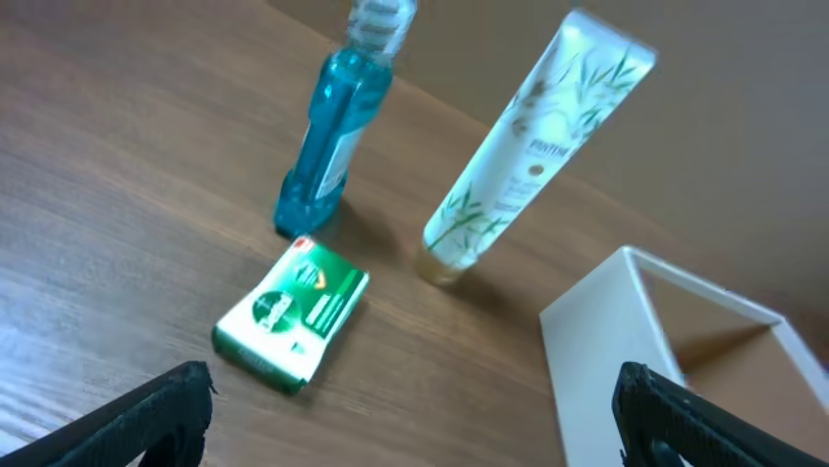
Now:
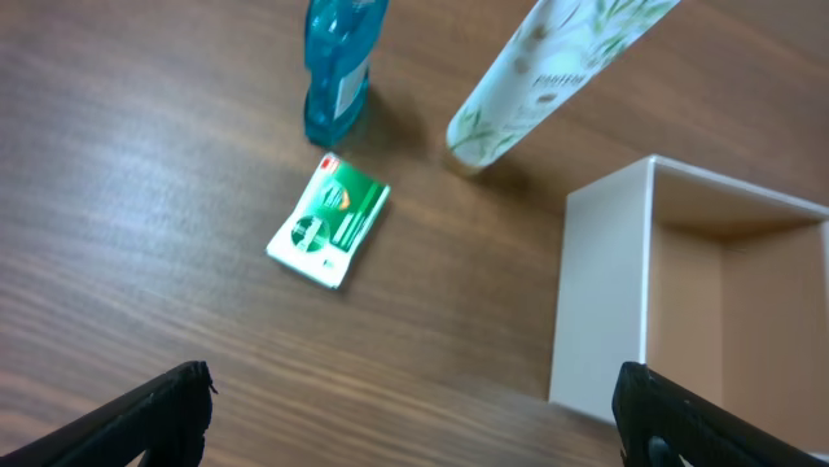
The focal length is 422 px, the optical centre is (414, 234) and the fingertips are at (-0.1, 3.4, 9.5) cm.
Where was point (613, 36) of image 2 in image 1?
[591, 108]
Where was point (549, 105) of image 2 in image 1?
[537, 180]
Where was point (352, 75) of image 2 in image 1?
[351, 140]
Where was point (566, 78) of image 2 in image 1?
[553, 149]
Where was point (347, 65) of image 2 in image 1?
[354, 121]
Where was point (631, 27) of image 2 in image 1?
[604, 102]
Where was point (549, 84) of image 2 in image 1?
[539, 154]
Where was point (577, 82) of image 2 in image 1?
[560, 156]
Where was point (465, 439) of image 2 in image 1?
out of view
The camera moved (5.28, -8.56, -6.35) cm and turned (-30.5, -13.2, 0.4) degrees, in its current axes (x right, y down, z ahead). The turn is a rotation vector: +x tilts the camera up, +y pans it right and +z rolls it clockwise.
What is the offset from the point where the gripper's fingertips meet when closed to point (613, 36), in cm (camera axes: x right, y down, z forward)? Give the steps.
Match in image 1: (591, 108)
Lens distortion: small
With the camera's turn undone = (591, 108) rotated by (30.5, 13.2, -0.4) degrees = (843, -291)
Parallax in y = -291 - 36 = -327 px
Pixels from centre = -291 - 234 = -525 px
Depth = (focal length * move down - pixels from centre * move ahead) / parallax = (422 * (-8.56) - (-525) * (-6.35)) / (-327) = (-3612.32 - 3333.75) / (-327) = -6946.07 / (-327) = 21.2 cm
Right of the camera = (x - centre x) * depth / focal length = (613 - 414) * 21.2 / 422 = 10.0 cm
Down from the camera = (y - centre y) * depth / focal length = (36 - 234) * 21.2 / 422 = -9.9 cm
From the fingertips = (right, down, depth) - fingertips = (10.0, -9.9, 21.2) - (-0.1, 3.4, 9.5) = (10.1, -13.3, 11.7) cm
Between the fingers? no
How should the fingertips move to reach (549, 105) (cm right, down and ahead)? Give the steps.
Match in image 1: (537, 180)
Lens distortion: small
With the camera's turn undone = (537, 180) rotated by (30.5, 13.2, -0.4) degrees = (707, -123)
Parallax in y = -123 - 105 = -228 px
Pixels from centre = -123 - 234 = -357 px
Depth = (focal length * move down - pixels from centre * move ahead) / parallax = (422 * (-8.56) - (-357) * (-6.35)) / (-228) = (-3612.32 - 2266.95) / (-228) = -5879.27 / (-228) = 25.8 cm
Right of the camera = (x - centre x) * depth / focal length = (549 - 414) * 25.8 / 422 = 8.3 cm
Down from the camera = (y - centre y) * depth / focal length = (105 - 234) * 25.8 / 422 = -7.9 cm
From the fingertips = (right, down, depth) - fingertips = (8.3, -7.9, 25.8) - (-0.1, 3.4, 9.5) = (8.4, -11.3, 16.3) cm
Between the fingers? no
